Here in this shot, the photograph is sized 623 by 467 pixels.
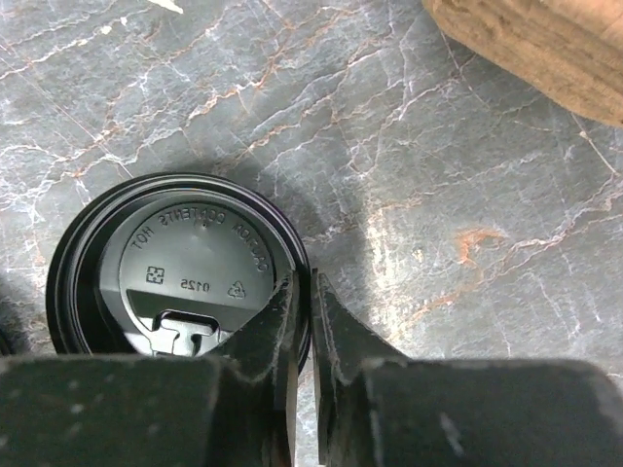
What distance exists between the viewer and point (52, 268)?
139 millimetres

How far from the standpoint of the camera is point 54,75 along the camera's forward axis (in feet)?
0.496

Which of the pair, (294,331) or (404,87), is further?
(404,87)

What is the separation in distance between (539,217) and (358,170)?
0.070 m

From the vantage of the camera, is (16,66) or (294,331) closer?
(294,331)

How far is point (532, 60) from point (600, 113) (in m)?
0.024

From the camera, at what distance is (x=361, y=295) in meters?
0.161

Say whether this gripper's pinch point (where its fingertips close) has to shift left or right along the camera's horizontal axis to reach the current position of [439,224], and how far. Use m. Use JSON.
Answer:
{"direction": "right", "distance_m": 0.050}

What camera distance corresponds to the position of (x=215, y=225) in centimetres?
14.7

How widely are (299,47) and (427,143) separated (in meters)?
0.057

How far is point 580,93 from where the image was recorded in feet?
0.326

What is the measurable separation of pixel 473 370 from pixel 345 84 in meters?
0.133

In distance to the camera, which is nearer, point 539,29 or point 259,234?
point 539,29

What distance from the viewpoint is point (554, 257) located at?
15.8 cm

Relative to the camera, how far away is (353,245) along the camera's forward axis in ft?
0.520

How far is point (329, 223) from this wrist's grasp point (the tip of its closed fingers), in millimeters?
24

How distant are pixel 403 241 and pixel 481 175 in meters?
0.037

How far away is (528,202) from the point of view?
0.155 m

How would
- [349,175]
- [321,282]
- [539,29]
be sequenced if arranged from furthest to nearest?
[349,175]
[321,282]
[539,29]

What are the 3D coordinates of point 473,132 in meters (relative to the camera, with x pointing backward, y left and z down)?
(-0.152, -0.059, -0.036)

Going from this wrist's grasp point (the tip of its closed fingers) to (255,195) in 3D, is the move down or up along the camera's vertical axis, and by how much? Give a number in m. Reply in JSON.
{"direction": "up", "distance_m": 0.030}

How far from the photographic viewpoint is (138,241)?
147 millimetres

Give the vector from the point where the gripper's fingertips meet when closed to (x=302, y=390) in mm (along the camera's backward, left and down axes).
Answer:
(-18, 2, 45)

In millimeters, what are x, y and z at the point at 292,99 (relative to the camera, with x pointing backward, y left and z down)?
(-151, 7, -48)

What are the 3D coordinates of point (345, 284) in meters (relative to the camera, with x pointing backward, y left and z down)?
(-0.161, -0.013, 0.019)

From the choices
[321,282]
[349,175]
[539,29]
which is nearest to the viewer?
[539,29]

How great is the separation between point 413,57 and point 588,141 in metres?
0.071
